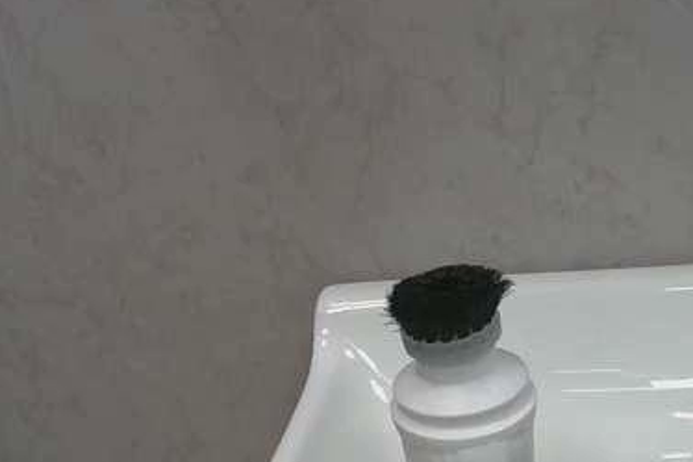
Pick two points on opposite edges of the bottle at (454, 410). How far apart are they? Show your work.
True size: about 3.7 cm
Endpoints: (391, 414), (534, 406)
Size in pixels = sqrt((534 - 391)^2 + (414 - 406)^2) = 143 px
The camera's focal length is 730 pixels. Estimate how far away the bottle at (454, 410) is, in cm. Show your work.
Depth = focal length * true size / size in pixels = 730 * 3.7 / 143 = 18.9 cm
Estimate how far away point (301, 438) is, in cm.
32.5
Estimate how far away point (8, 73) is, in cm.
37.4
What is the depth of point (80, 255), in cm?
41.7
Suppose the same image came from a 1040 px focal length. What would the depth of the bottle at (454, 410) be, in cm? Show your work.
Depth = focal length * true size / size in pixels = 1040 * 3.7 / 143 = 26.9 cm
